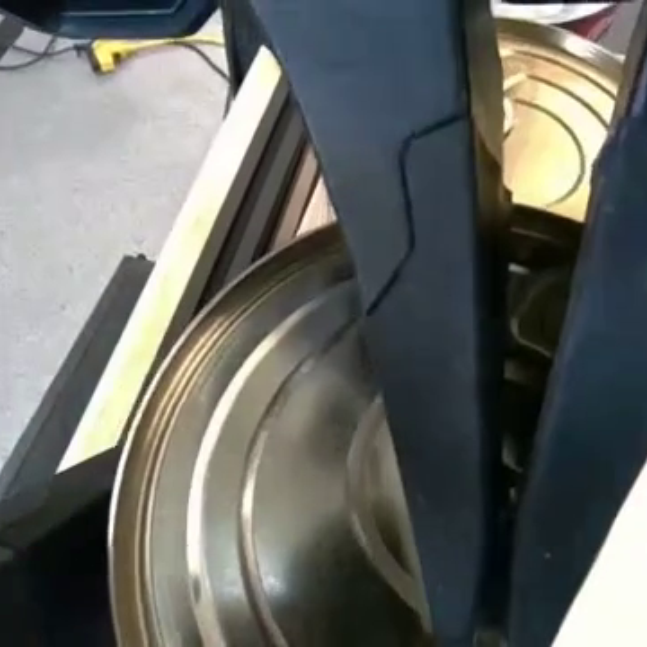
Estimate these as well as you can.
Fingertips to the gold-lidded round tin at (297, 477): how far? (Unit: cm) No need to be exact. 4
